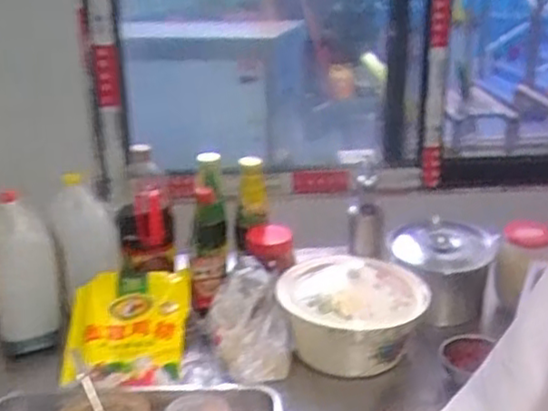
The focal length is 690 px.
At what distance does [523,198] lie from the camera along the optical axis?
1.43 m

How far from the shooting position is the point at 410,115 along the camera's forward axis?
1633 mm

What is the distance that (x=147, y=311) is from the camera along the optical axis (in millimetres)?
1060

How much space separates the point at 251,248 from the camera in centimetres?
115.5

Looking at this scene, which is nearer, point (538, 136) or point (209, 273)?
point (209, 273)

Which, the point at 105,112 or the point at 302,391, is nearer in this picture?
the point at 302,391

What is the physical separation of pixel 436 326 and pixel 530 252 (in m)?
0.21

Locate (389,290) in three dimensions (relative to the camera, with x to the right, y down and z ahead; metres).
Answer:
(0.178, 0.131, 1.064)

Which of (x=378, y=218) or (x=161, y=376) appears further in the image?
(x=378, y=218)

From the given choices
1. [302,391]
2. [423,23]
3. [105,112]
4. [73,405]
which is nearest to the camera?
[73,405]

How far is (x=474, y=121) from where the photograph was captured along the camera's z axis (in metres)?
1.87

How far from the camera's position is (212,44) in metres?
1.59

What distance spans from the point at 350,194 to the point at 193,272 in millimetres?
434

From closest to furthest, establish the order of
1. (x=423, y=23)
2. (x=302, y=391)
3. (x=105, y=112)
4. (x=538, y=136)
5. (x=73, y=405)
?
(x=73, y=405)
(x=302, y=391)
(x=105, y=112)
(x=423, y=23)
(x=538, y=136)

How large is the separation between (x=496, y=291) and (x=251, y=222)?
0.44 meters

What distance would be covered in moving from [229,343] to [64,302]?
27.1cm

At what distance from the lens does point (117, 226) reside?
45.47 inches

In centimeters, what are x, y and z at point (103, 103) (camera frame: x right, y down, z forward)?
(-32.2, -19.2, 132.5)

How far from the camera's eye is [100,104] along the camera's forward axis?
1314 millimetres

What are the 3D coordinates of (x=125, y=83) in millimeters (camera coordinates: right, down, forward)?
(-300, -248, 1413)

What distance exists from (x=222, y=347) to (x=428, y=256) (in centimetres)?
39.6

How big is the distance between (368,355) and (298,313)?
12.3 centimetres

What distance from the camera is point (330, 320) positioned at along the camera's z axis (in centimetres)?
100.1
